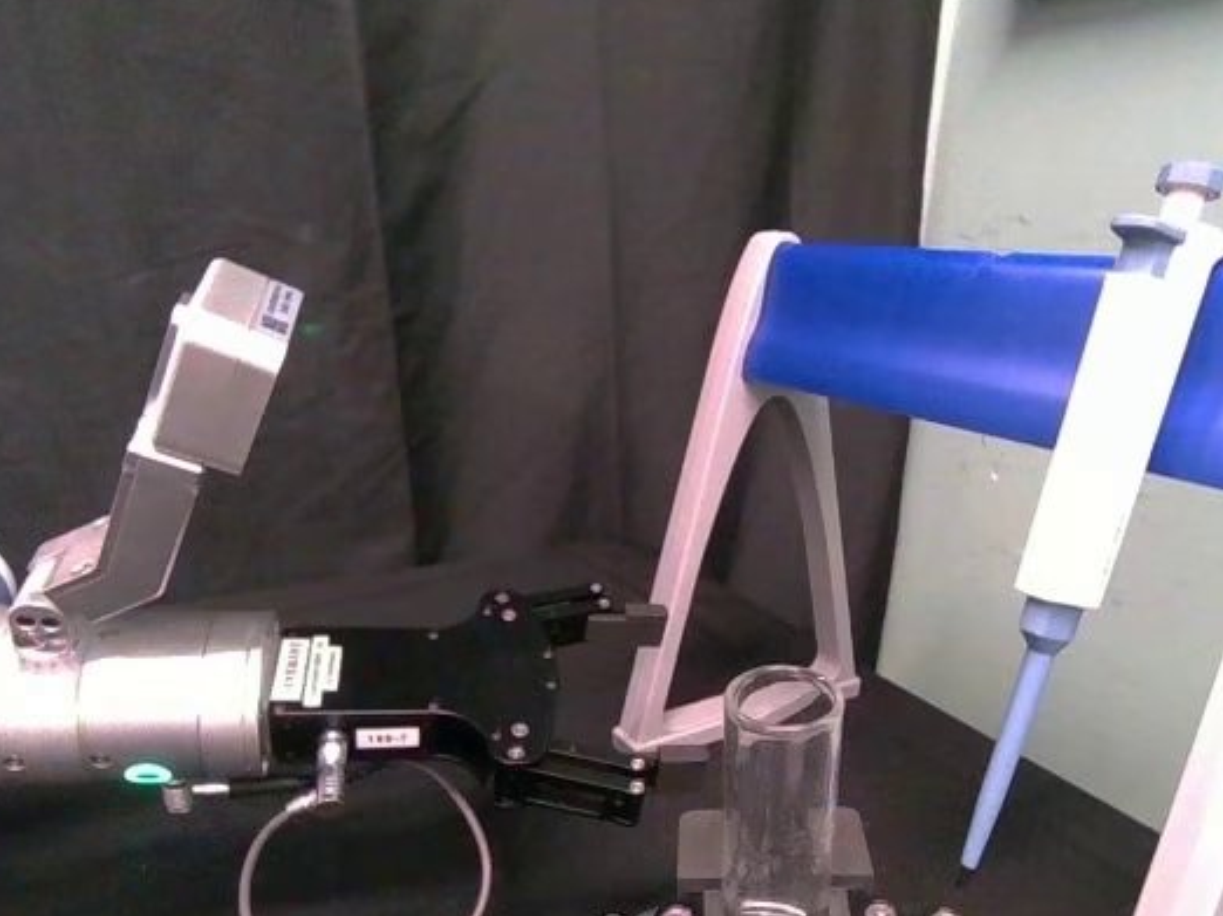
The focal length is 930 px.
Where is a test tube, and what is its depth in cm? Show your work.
Location: (781, 757)
Opposite edges: (725, 846), (830, 847)
Size in the image = √((830 − 725)² + (847 − 846)²) = 105 px
Actual size ≈ 1.6 cm
Distance = focal length × actual size / size in the image = 930 × 1.6 / 105 = 14.2 cm
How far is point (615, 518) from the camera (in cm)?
88.2
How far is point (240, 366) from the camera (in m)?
0.227
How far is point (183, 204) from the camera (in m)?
0.616
